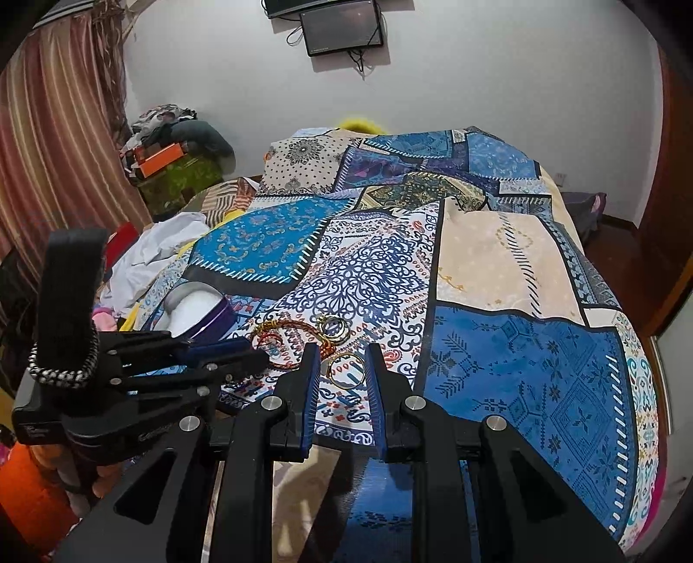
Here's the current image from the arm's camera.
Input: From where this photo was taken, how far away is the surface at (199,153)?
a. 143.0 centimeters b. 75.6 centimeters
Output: a.
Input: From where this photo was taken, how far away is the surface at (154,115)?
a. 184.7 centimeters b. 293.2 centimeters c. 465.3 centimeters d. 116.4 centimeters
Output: d.
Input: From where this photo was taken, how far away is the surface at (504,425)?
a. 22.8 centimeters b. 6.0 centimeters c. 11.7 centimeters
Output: b.
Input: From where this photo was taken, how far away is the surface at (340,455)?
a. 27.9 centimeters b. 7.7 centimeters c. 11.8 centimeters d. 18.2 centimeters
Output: c.
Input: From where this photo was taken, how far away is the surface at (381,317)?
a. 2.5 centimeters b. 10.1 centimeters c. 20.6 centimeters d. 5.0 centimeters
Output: c.
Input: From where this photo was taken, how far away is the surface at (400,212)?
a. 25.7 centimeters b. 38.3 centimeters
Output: b.
